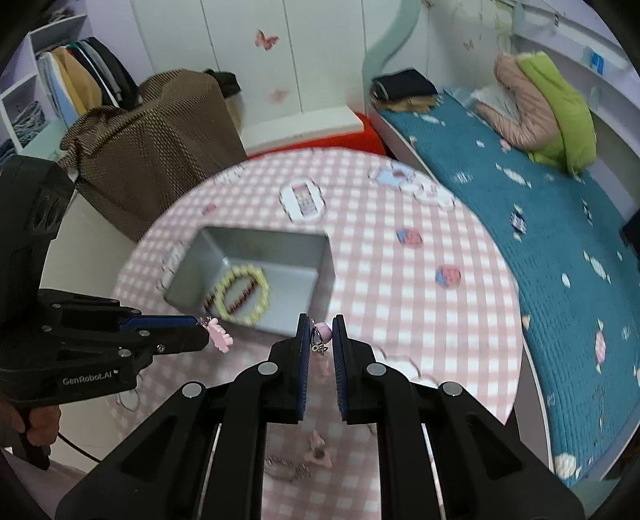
pixel x=226, y=71 camera range (centimeters) = 94.7
pixel x=473, y=108 distance from lens (centimeters) = 100.3
pixel x=155, y=289-pixel x=505, y=143 closer to camera = pixel x=155, y=289
distance from camera to pixel x=127, y=348 (centimeters) = 8.5
pixel x=505, y=143 distance from pixel x=389, y=157 (centimeters) = 63.6
distance between pixel x=348, y=101 and pixel x=155, y=289 (centimeters) = 141.1
point-to-point distance pixel x=473, y=108–pixel x=226, y=71 (centimeters) = 137.7
